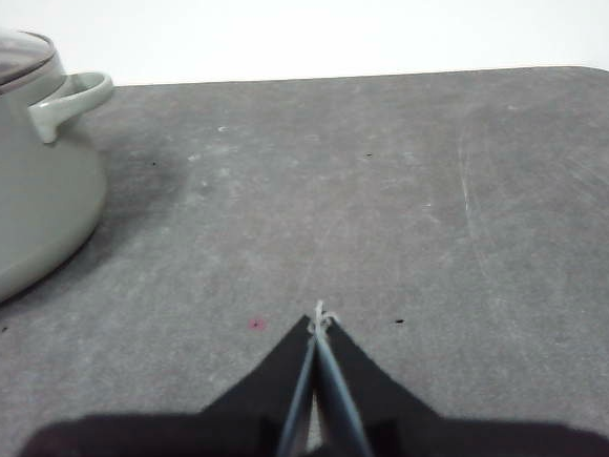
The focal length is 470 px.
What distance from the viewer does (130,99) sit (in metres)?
0.682

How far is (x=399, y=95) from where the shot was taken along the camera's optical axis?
64.2 centimetres

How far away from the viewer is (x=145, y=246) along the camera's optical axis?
1.219ft

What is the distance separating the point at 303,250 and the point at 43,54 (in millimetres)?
219

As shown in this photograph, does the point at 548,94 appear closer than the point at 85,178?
No

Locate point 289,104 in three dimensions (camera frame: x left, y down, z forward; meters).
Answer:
(0.020, -0.165, 0.632)

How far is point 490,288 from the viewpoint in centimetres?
30.8

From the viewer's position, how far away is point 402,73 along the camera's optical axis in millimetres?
711

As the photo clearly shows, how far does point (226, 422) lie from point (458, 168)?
1.420 ft

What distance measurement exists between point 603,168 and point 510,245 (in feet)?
0.547

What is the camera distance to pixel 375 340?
277mm

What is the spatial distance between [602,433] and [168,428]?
0.786 ft

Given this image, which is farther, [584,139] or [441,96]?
[441,96]

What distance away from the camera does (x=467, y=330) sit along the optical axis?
0.916 feet

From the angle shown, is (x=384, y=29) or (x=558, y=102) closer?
(x=558, y=102)

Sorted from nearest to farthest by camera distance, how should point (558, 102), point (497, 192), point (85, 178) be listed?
1. point (85, 178)
2. point (497, 192)
3. point (558, 102)

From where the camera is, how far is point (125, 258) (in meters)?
0.359

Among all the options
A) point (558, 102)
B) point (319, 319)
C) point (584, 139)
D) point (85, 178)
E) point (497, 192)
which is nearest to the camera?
point (319, 319)

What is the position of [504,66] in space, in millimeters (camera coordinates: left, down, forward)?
(-296, -240, 697)

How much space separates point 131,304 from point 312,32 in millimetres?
508

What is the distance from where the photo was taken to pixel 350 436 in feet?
0.274

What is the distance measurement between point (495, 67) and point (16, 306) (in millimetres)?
673

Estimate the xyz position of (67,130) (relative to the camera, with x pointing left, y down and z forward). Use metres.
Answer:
(0.156, -0.065, 0.321)
